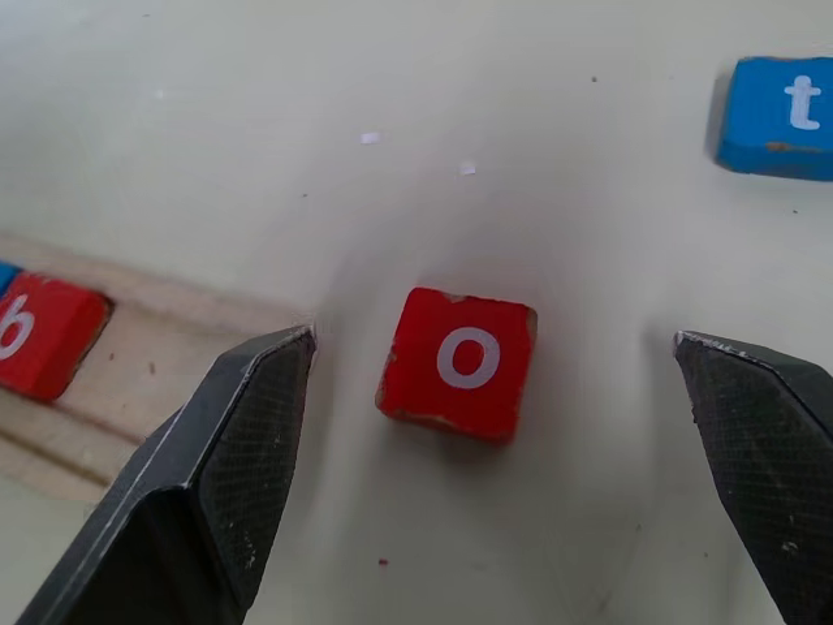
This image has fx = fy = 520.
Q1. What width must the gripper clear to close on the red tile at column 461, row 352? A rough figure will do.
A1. 27 mm

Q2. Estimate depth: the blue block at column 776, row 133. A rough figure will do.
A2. 116 mm

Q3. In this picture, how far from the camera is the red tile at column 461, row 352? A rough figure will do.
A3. 103 mm

